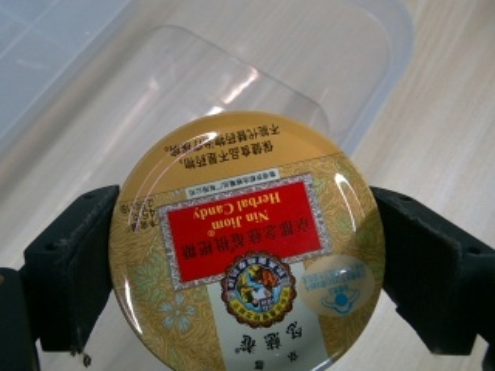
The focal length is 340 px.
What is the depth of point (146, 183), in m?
0.082
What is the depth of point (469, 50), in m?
0.279
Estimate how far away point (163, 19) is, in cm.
28.9
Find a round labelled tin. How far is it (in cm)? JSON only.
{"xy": [246, 241], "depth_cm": 8.0}
